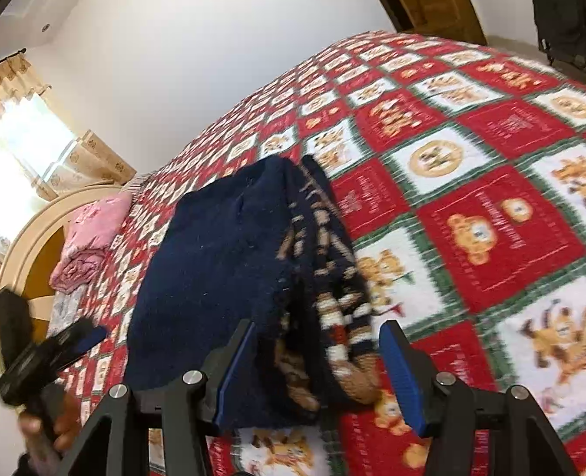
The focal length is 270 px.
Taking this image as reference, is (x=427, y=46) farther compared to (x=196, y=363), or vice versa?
(x=427, y=46)

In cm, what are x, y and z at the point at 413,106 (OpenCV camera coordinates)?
(14.6, -16.9, 28.3)

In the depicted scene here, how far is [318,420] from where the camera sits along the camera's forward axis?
0.446 feet

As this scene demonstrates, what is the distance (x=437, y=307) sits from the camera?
137 mm

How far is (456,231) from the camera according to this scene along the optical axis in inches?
6.17

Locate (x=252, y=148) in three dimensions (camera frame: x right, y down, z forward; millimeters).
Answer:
(-83, -181, 516)

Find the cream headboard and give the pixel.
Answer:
[23,252]

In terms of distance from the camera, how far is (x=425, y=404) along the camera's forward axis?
0.06m

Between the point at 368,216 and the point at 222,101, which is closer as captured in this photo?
the point at 368,216

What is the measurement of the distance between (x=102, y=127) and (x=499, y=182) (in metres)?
2.54

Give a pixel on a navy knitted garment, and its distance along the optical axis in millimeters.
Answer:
(218, 261), 205 millimeters

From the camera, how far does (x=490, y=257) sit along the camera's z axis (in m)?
0.13

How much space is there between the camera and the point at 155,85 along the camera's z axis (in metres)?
1.72

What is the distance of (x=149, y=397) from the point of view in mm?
66

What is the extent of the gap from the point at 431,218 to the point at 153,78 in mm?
2347

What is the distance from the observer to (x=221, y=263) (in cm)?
20.1

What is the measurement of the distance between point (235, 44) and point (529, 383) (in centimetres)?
231.0

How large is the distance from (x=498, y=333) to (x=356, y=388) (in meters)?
0.08

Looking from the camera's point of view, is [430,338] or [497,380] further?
[430,338]
